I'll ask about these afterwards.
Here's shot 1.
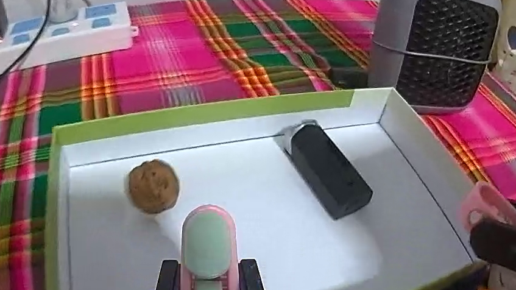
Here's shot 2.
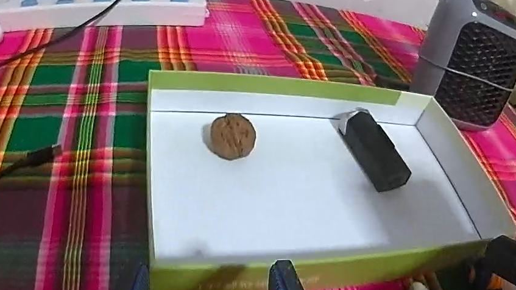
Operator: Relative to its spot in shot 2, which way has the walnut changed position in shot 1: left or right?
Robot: left
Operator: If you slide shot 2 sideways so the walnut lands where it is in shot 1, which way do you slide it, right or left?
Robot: left
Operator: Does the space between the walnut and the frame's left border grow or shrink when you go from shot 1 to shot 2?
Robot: grow
